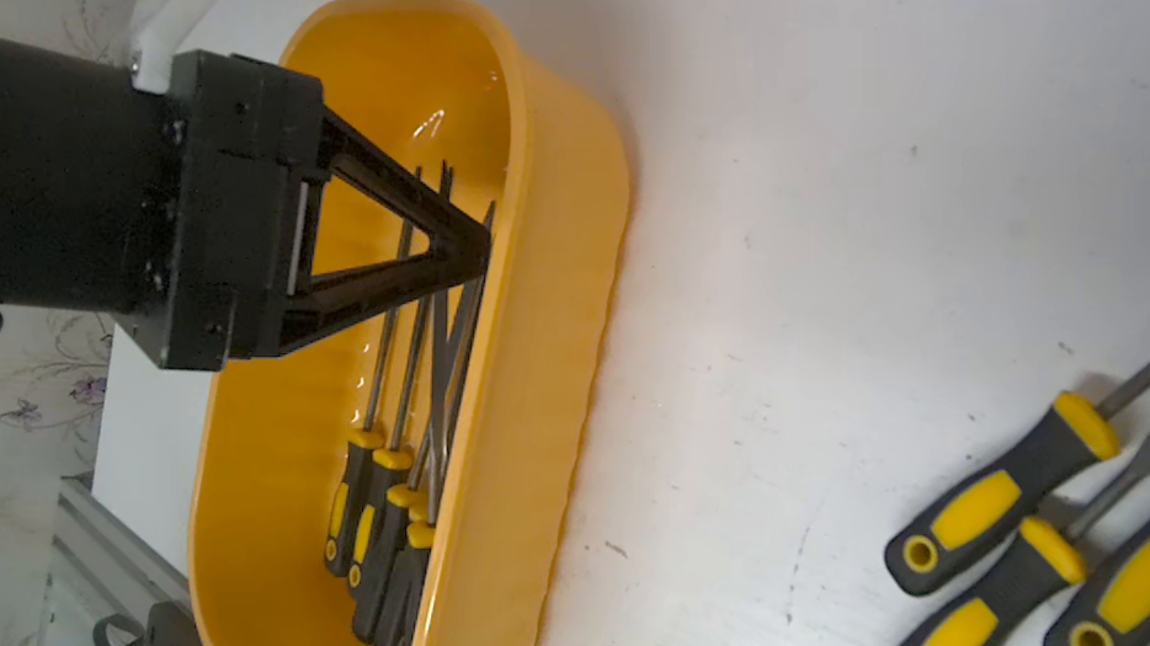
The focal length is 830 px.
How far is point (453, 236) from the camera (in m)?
0.259
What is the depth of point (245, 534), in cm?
35.3
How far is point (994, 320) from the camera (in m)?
0.212
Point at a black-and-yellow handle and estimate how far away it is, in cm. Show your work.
Location: (977, 516)
Endpoints: (892, 576), (1101, 415)
Apparent size = sqrt((1101 - 892)**2 + (576 - 415)**2) = 264 px
Real size ~ 6.0 cm
Distance from the camera = focal length * real size / apparent size = 830 * 6.0 / 264 = 18.9 cm
